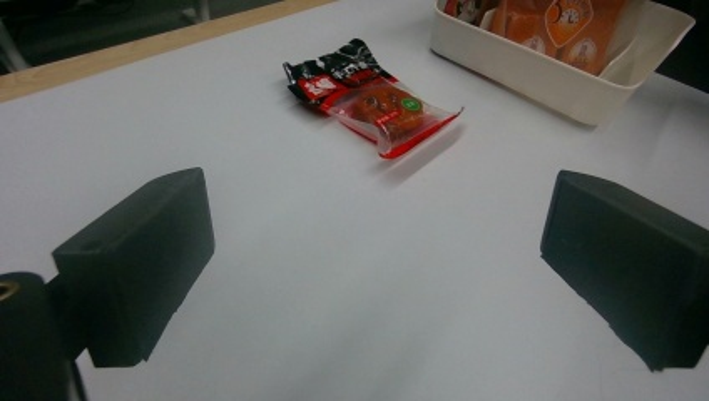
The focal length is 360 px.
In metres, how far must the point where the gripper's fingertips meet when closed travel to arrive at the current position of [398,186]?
0.181

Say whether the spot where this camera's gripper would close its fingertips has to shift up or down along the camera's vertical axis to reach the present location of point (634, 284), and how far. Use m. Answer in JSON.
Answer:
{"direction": "down", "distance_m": 0.021}

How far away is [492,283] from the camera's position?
238mm

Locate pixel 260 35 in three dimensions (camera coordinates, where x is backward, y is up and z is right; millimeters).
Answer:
(-417, 191, -109)

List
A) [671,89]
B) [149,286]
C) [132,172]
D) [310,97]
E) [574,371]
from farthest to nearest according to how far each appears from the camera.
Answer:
[671,89]
[310,97]
[132,172]
[574,371]
[149,286]

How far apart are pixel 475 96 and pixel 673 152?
20.9 centimetres

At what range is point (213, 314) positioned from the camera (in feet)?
0.655

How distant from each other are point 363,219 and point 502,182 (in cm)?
13.0

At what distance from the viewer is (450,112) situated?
34.2 centimetres

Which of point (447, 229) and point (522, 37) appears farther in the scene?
point (522, 37)

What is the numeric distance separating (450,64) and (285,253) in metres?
0.321

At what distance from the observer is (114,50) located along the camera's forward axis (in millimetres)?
384

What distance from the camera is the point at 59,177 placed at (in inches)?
9.72

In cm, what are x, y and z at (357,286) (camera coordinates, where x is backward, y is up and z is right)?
(-22.3, -5.3, 0.2)

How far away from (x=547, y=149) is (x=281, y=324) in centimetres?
29.2

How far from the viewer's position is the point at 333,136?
315 millimetres

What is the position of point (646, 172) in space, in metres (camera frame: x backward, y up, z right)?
(-0.343, 0.027, 0.278)

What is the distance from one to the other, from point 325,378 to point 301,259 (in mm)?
72

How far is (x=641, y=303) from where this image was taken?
0.068 metres

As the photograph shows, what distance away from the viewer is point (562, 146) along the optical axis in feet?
1.158

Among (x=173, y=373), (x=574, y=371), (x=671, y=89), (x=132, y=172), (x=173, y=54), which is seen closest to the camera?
(x=173, y=373)

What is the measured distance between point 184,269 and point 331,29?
17.31 inches

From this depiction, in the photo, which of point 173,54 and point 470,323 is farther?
point 173,54

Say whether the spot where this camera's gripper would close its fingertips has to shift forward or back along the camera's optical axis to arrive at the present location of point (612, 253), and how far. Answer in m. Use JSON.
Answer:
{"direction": "back", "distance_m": 0.034}

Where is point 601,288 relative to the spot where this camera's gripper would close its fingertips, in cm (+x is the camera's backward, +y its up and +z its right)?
(3.1, -2.3, 4.8)

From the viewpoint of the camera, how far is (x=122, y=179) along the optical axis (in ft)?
0.828

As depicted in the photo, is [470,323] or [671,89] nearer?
[470,323]
